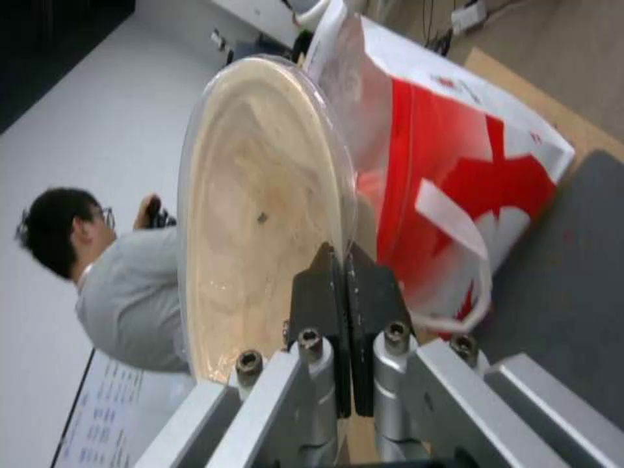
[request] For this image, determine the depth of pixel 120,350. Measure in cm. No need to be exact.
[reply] ~94 centimetres
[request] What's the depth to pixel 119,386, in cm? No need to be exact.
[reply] ~226 centimetres
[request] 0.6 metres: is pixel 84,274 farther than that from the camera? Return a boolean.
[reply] true
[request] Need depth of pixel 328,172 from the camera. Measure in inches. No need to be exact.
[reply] ~5 inches
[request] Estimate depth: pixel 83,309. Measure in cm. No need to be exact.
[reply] ~94 centimetres
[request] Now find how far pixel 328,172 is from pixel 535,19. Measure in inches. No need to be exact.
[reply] ~77 inches
